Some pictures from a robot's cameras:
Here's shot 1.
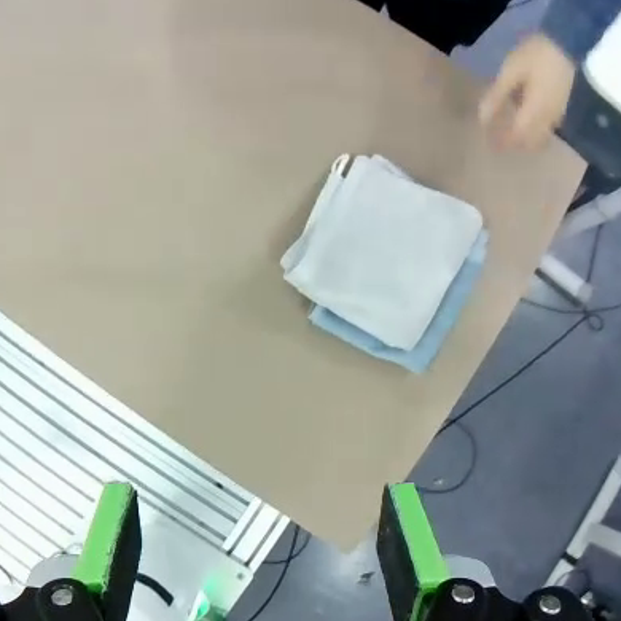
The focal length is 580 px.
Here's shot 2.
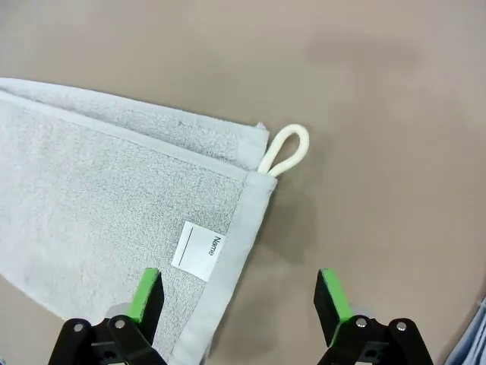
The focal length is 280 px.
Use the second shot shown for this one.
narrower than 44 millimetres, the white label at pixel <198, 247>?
yes

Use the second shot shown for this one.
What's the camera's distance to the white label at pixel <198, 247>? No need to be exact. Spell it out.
one hundred seventy millimetres

